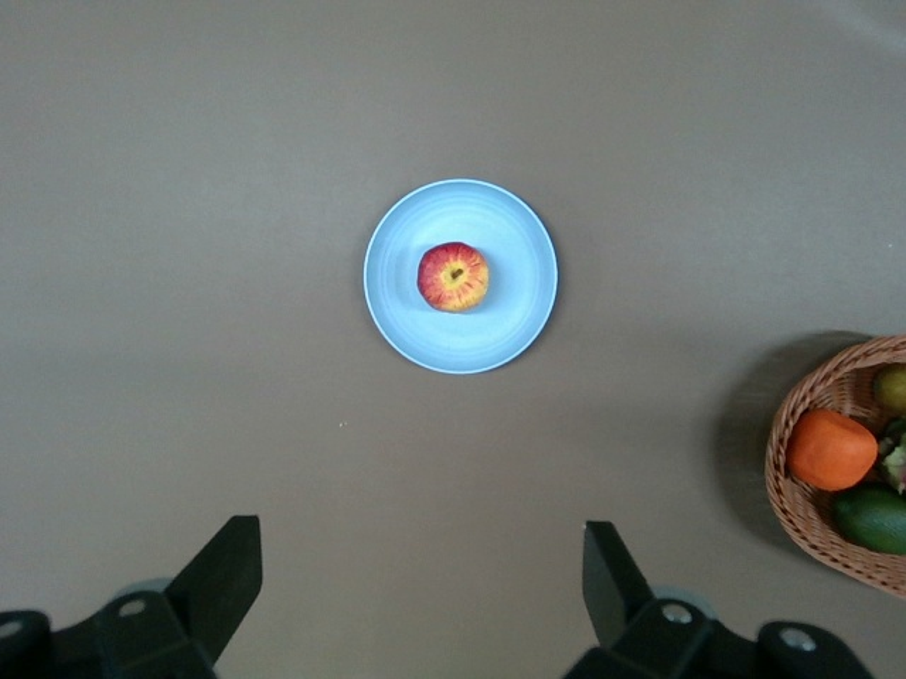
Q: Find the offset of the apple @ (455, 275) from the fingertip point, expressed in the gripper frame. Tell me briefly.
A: Move 0.7 cm to the right, 9.7 cm up and 36.8 cm forward.
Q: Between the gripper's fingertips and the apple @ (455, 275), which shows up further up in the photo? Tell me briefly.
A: The apple @ (455, 275) is further up in the photo.
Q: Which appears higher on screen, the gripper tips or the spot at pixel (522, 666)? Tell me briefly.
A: In the photo, the gripper tips appear higher than the spot at pixel (522, 666).
